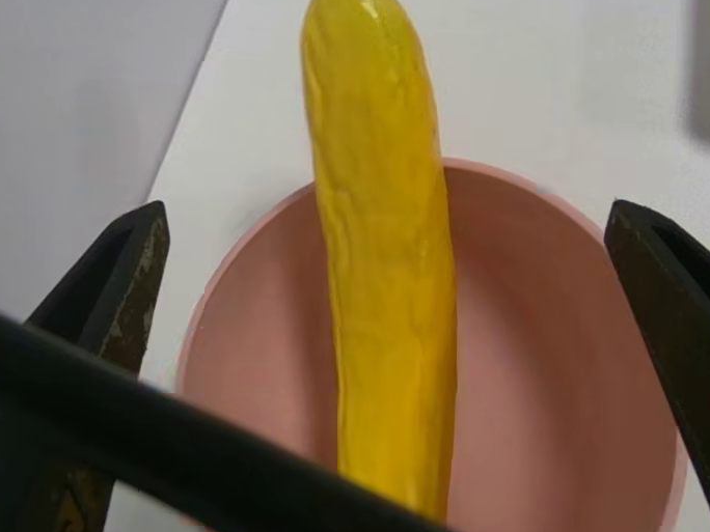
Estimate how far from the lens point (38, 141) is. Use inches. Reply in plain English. The distance between the lens and point (38, 141) is 10.5 in.
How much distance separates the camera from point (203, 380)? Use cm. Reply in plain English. The range from the camera to point (203, 380) is 23.2 cm.
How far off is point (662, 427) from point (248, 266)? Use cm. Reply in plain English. The estimated distance from point (662, 427) to point (248, 266) is 13.9 cm.
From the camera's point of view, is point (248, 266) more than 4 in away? yes
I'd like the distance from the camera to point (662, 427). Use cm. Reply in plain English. The distance between the lens and point (662, 427) is 18.9 cm.
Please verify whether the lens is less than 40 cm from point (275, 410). yes
